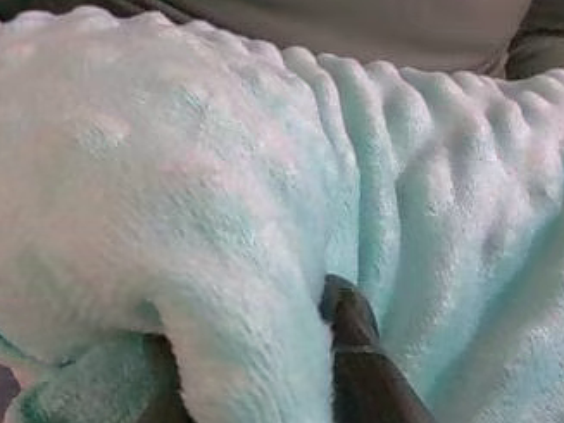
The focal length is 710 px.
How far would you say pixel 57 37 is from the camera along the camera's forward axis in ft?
0.405

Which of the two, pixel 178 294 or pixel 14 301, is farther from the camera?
pixel 14 301

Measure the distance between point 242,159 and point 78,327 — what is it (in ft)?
0.097

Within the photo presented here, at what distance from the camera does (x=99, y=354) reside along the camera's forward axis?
0.088 meters

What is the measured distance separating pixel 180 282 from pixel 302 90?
7.0 centimetres

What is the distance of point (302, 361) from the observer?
6.5cm

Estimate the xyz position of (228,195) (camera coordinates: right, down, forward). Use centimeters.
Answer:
(-0.6, -0.1, 7.4)

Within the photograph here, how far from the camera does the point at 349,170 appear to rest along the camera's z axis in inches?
4.80

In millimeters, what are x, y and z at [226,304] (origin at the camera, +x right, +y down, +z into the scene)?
(-5, 9, 64)

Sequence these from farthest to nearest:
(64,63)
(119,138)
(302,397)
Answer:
(64,63) → (119,138) → (302,397)

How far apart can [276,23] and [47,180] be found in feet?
1.861

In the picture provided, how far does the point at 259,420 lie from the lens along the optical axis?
59mm

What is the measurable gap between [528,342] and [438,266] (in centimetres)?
1.8

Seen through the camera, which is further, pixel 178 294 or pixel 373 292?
pixel 373 292

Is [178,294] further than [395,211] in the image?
No

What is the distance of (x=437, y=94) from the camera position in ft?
0.481

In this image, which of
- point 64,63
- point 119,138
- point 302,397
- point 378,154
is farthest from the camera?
point 378,154

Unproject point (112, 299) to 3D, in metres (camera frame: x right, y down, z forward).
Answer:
(-0.019, 0.010, 0.076)

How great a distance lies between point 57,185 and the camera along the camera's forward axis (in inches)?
3.24

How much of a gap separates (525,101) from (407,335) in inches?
2.82

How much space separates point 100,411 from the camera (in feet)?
0.296

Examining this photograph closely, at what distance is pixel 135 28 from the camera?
0.418ft
